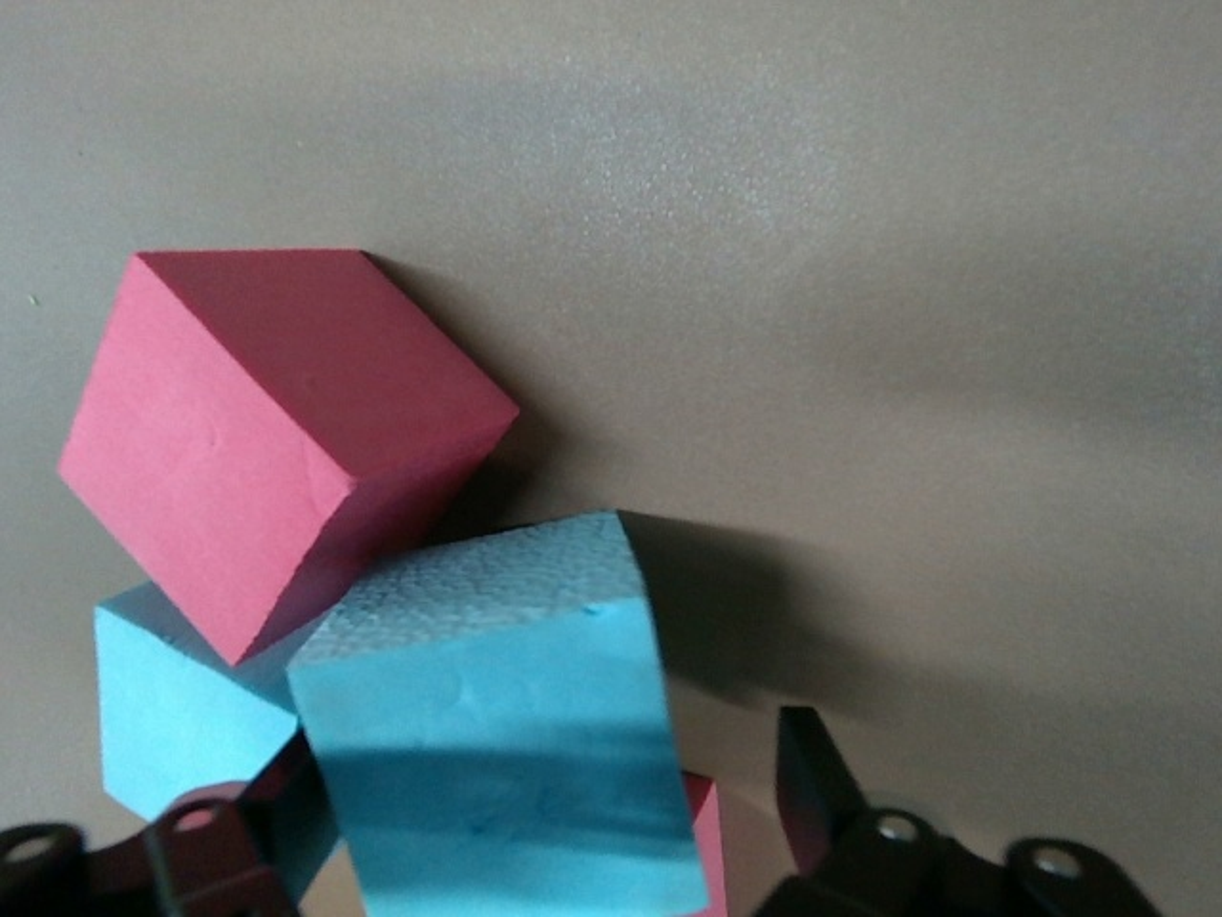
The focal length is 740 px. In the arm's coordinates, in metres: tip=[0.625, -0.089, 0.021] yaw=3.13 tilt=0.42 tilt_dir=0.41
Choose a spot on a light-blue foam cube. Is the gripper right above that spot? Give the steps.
Light-blue foam cube: at (489, 755)
Where the gripper would land: (570, 746)
Offset right in the picture ≈ 0.004 m
Offset up in the picture ≈ 0.023 m
Picture right, in the arm's axes = (cos(yaw), sin(yaw)) = (cos(3.13), sin(3.13)) = (-1.000, 0.012)
Picture up, in the arm's axes = (-sin(yaw), cos(yaw)) = (-0.012, -1.000)
Move = offset right * picture right + offset up * picture up = 0.004 * (-1.000, 0.012) + 0.023 * (-0.012, -1.000) = (-0.004, -0.023) m
Target = tip + move = (0.625, -0.089) + (-0.004, -0.023) = (0.621, -0.112) m
Distance to move = sqrt((-0.004)^2 + (-0.023)^2) = 0.023 m
Lined up (within 0.02 m)? 0.023 >= 0.02, so no
